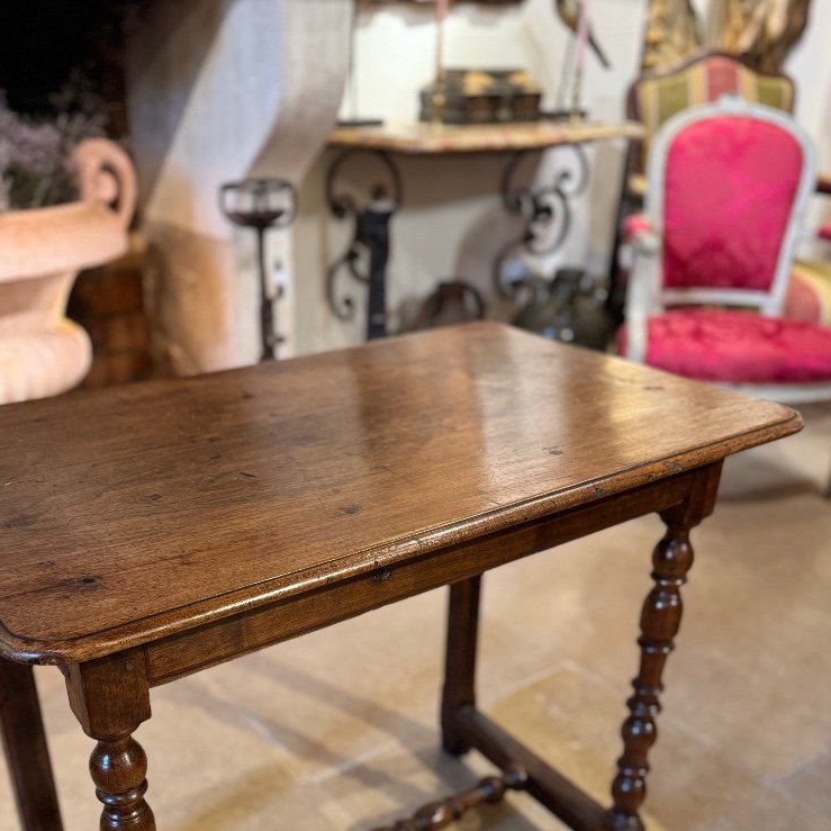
The chair backrest cushion at (729, 201) width, in feet? Leave out the unit. Answer: 1.3
